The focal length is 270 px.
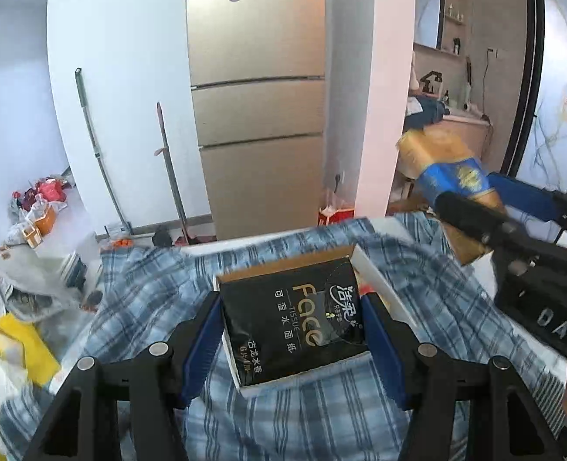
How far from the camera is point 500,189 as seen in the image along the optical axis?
0.425ft

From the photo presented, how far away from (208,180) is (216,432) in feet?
3.254

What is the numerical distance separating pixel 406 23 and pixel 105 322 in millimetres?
1498

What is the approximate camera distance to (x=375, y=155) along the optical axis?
130.5 centimetres

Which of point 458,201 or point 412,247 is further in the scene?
point 412,247

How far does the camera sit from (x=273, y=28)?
30.53 inches

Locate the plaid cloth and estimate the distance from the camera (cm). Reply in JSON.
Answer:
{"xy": [315, 412], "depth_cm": 26.5}

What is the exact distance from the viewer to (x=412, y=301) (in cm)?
38.5

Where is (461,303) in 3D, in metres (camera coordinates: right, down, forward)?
(0.282, 0.117, 0.347)

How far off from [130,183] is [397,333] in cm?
176.7

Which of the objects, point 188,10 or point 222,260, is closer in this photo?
point 222,260

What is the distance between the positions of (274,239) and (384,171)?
3.586 feet

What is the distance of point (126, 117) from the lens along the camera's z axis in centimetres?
124.1

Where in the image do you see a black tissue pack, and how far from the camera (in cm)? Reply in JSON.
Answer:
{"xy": [293, 325], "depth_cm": 11.0}

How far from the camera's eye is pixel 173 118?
4.384ft

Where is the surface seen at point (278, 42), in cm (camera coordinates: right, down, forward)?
(-2.6, -69.4, 81.5)

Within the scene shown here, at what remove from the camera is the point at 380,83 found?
41.98 inches

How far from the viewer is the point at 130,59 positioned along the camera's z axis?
3.453 feet

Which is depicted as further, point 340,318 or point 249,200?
point 249,200
